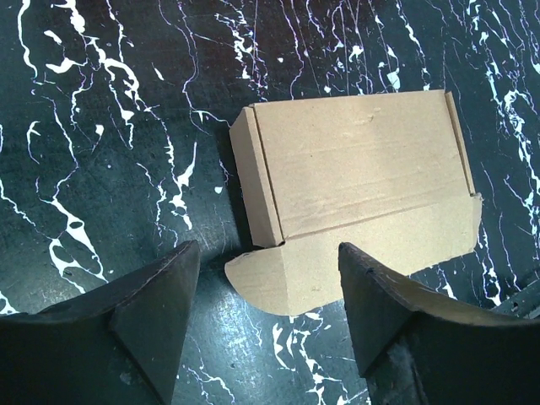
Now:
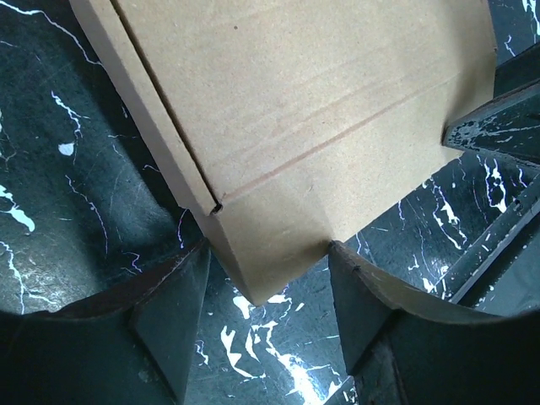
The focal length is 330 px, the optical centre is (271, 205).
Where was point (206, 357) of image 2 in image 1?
[260, 340]
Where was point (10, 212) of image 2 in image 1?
[183, 216]
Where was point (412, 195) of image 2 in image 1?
[420, 272]
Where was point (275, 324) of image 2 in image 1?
[309, 334]
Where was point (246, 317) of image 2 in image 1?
[291, 322]
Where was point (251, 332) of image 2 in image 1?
[292, 334]
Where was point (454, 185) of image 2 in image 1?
[455, 272]
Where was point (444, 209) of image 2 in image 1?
[445, 288]
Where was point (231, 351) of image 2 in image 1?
[277, 342]
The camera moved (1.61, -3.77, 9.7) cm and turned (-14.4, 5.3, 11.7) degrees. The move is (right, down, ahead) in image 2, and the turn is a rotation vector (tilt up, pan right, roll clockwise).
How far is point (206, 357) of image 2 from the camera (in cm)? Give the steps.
Same point in image 1: (260, 340)
Lens distortion: small
With the camera's turn undone = (260, 340) rotated by (14.4, -5.3, -11.7) degrees = (249, 254)
Disparity in y = 254 − 357 = -103 px
Pixels from centre = 254 − 205 = 49 px
Depth = (focal length × move down − pixels from centre × move ahead) ÷ disparity = (330 × (-3.77) − 49 × 9.7) ÷ (-103) = (-1244.1 − 475.3) ÷ (-103) = -1719.4 ÷ (-103) = 16.7 cm
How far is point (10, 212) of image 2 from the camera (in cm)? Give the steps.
Same point in image 1: (183, 216)
Lens distortion: small
With the camera's turn undone = (183, 216) rotated by (14.4, -5.3, -11.7) degrees = (143, 153)
Disparity in x = 143 − 10 = 133 px
Pixels from centre = 143 − 271 = -128 px
Depth = (focal length × move right − pixels from centre × move ahead) ÷ disparity = (330 × 1.61 − (-128) × 9.7) ÷ 133 = (531.3 − (-1241.6)) ÷ 133 = 1772.9 ÷ 133 = 13.3 cm
